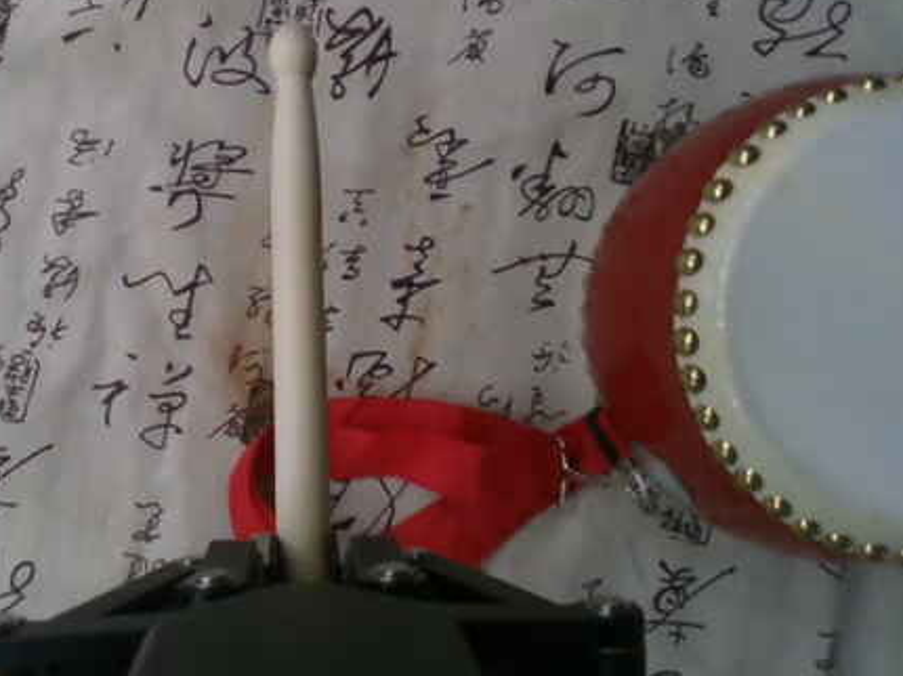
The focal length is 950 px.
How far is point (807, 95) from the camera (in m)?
0.33
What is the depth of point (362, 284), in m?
0.42
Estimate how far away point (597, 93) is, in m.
0.43
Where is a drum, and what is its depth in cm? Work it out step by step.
Position in the image: (786, 305)
Edge pixels: (784, 89), (784, 551)
Size in the image = 551 − 89 = 462 px
Physical size ≈ 16.3 cm
Distance = focal length × physical size ÷ size in the image = 950 × 16.3 ÷ 462 = 33.5 cm
